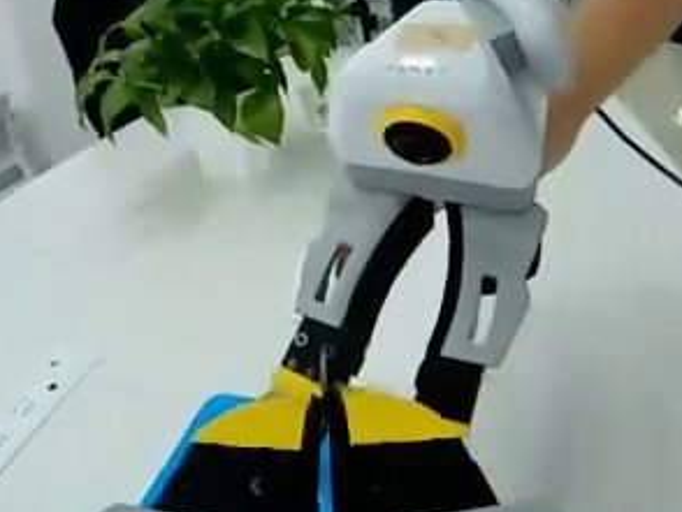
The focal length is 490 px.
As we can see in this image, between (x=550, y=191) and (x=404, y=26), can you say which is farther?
(x=550, y=191)

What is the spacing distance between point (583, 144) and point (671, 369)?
0.416 metres

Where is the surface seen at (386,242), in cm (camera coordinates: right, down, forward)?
(1.8, -0.5, 19.1)

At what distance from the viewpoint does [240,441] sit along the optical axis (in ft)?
0.296

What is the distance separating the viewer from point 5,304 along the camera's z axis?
48.5cm

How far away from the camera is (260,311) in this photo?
1.393 feet

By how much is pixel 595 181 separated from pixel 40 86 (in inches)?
119.90

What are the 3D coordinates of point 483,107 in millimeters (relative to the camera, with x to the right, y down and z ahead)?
(43, -43, 135)

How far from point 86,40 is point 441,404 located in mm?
1466

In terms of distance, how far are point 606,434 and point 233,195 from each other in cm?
54.5

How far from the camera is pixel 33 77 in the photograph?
2412mm

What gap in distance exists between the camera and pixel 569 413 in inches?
10.73

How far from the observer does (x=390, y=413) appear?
3.99 inches

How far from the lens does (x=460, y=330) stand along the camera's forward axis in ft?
0.547

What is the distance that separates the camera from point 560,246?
422 mm

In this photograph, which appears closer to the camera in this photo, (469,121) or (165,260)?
(469,121)

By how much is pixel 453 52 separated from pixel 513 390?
0.239 meters

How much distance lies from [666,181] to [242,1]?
1.879 ft

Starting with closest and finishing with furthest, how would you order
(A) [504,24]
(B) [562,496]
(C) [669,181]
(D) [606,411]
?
(A) [504,24], (B) [562,496], (D) [606,411], (C) [669,181]

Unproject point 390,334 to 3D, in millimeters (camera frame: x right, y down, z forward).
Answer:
(38, 61, 374)

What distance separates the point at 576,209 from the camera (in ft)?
1.533

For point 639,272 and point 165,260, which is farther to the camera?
point 165,260

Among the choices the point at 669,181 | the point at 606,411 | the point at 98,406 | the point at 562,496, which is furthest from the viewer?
the point at 669,181
